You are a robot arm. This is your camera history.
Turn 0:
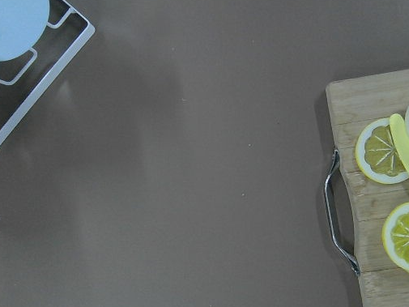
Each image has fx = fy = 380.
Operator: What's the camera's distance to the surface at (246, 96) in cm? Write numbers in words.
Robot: thirty-seven centimetres
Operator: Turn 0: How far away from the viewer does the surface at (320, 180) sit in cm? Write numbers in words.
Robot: thirty-five centimetres
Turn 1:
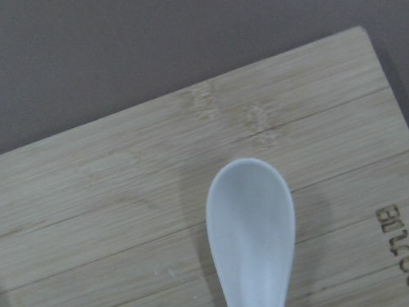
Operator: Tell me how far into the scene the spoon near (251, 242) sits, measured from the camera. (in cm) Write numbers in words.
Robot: sixteen centimetres
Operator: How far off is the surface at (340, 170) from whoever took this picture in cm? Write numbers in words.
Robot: seventeen centimetres
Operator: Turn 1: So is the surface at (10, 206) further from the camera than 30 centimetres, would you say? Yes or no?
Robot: no
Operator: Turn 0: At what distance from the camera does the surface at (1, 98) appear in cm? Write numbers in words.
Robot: thirty-nine centimetres
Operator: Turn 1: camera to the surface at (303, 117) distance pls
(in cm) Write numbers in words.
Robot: seventeen centimetres
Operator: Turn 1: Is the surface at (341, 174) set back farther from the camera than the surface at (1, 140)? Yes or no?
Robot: no
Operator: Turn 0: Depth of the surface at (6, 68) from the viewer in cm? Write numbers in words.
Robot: thirty-nine centimetres
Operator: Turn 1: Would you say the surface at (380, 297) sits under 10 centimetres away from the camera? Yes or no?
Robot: no
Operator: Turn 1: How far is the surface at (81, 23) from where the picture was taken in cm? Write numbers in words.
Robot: twenty-one centimetres
